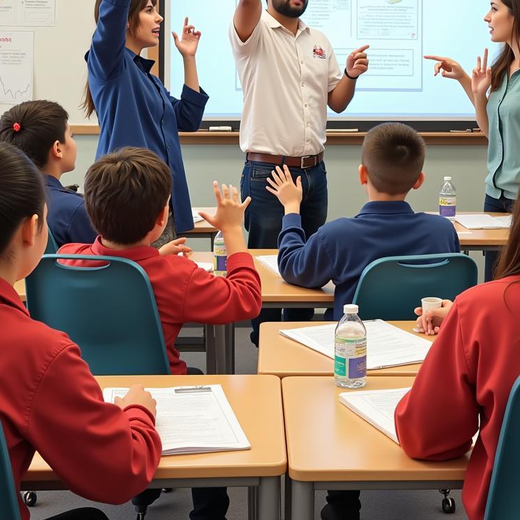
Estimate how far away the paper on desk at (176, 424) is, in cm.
139.6
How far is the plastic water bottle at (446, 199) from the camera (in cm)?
353.9
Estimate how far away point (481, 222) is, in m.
3.33
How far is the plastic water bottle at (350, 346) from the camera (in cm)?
158.0
